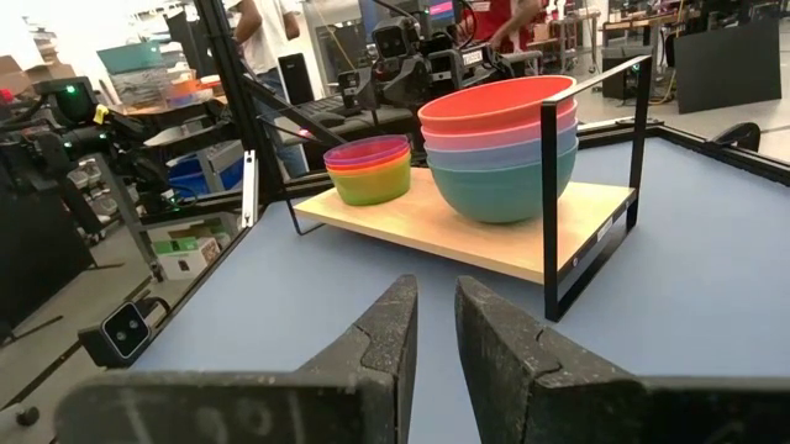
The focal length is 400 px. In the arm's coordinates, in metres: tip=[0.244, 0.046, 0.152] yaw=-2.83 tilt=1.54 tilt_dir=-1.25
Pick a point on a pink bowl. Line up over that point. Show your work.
Pink bowl: at (442, 142)
Spot straight below the gripper: below the image
Error right in the image ~ 0.025 m
Error up in the image ~ 0.263 m
Image right, in the arm's axes = (cos(yaw), sin(yaw)) = (cos(-2.83), sin(-2.83)) = (-0.952, -0.307)
Image up, in the arm's axes = (-sin(yaw), cos(yaw)) = (0.307, -0.952)
Move = error right * image right + error up * image up = 0.025 * (-0.952, -0.307) + 0.263 * (0.307, -0.952) = (0.057, -0.258) m
Goal = tip + move = (0.244, 0.046) + (0.057, -0.258) = (0.301, -0.212) m
Distance to move = sqrt(0.057**2 + (-0.258)**2) = 0.264 m
Lined up already (within 0.02 m)? 0.264 >= 0.02, so no
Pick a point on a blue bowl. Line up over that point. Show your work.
Blue bowl: at (495, 196)
Spot straight below the gripper: below the image
Error right in the image ~ 0.063 m
Error up in the image ~ 0.244 m
Image right, in the arm's axes = (cos(yaw), sin(yaw)) = (cos(-2.83), sin(-2.83)) = (-0.952, -0.307)
Image up, in the arm's axes = (-sin(yaw), cos(yaw)) = (0.307, -0.952)
Move = error right * image right + error up * image up = 0.063 * (-0.952, -0.307) + 0.244 * (0.307, -0.952) = (0.015, -0.252) m
Goal = tip + move = (0.244, 0.046) + (0.015, -0.252) = (0.259, -0.206) m
Distance to move = sqrt(0.015**2 + (-0.252)**2) = 0.252 m
Lined up already (within 0.02 m)? 0.252 >= 0.02, so no
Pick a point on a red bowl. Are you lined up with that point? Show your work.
Red bowl: at (498, 115)
Spot straight below the gripper: below the image
Error right in the image ~ 0.069 m
Error up in the image ~ 0.235 m
Image right, in the arm's axes = (cos(yaw), sin(yaw)) = (cos(-2.83), sin(-2.83)) = (-0.952, -0.307)
Image up, in the arm's axes = (-sin(yaw), cos(yaw)) = (0.307, -0.952)
Move = error right * image right + error up * image up = 0.069 * (-0.952, -0.307) + 0.235 * (0.307, -0.952) = (0.006, -0.245) m
Goal = tip + move = (0.244, 0.046) + (0.006, -0.245) = (0.250, -0.199) m
Distance to move = sqrt(0.006**2 + (-0.245)**2) = 0.245 m
Lined up (within 0.02 m)? 0.245 >= 0.02, so no
